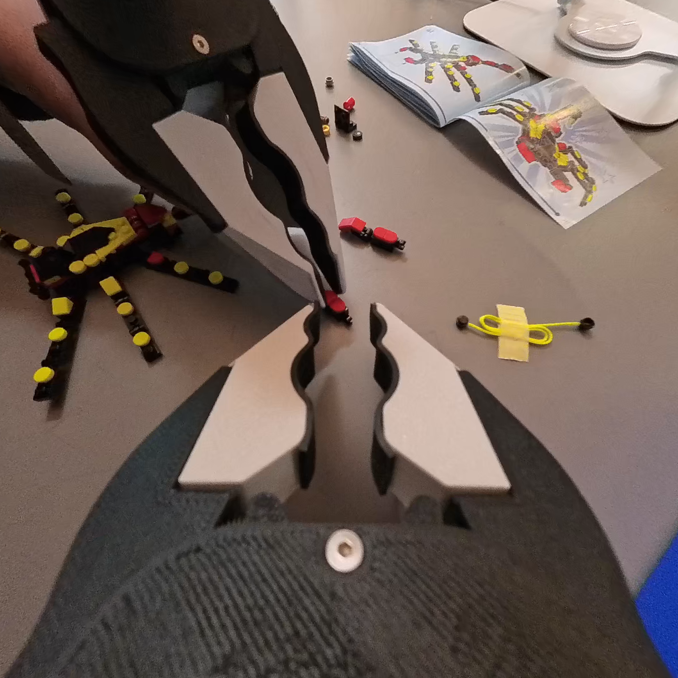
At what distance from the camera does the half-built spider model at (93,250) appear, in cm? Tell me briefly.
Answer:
Somewhere near 18.7 cm.
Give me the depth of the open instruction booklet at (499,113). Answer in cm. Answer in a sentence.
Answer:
It's 22.6 cm away.
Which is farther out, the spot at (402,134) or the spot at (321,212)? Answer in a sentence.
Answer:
The spot at (402,134) is deeper.
